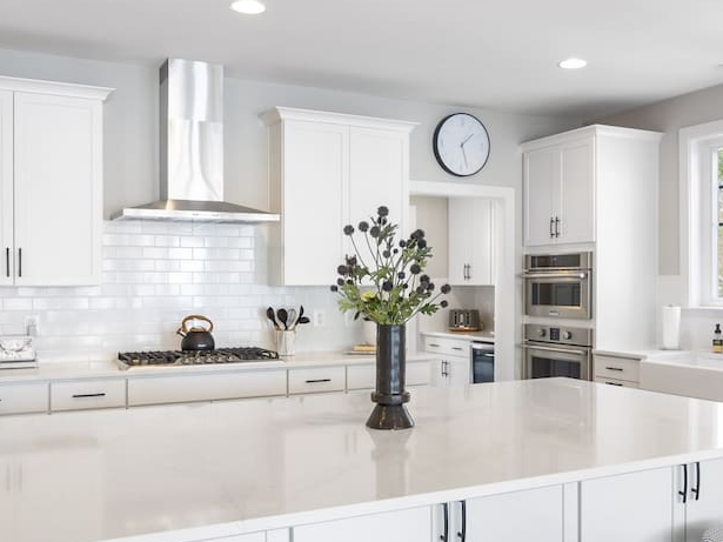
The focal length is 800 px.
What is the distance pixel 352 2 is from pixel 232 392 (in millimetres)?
2134

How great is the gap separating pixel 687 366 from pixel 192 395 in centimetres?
277

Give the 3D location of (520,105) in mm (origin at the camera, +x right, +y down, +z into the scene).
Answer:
(1171, -1199, 5785)

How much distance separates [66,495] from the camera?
1737 millimetres

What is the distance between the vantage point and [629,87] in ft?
17.0

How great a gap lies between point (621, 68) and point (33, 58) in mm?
3338

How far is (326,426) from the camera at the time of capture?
2.51m

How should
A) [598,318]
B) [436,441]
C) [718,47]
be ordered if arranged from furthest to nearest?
[598,318], [718,47], [436,441]

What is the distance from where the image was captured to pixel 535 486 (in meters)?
1.79

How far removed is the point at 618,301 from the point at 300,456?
376 centimetres

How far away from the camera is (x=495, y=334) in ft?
19.9

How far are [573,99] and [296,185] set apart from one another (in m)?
2.08

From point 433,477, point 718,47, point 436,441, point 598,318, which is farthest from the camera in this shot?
point 598,318

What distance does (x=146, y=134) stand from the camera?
16.0 feet

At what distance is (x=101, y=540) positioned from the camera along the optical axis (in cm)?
143

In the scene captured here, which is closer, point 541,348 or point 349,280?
point 349,280

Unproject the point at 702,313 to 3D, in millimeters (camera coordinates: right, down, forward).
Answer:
(2263, 283, 5119)

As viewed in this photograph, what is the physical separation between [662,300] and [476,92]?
192 cm

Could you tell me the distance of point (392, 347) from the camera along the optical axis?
7.97 feet

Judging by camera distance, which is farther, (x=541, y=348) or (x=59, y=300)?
(x=541, y=348)

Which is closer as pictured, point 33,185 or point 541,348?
point 33,185

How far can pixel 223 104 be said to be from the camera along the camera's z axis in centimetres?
499

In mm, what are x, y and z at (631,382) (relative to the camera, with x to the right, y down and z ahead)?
(1715, 707, 4906)
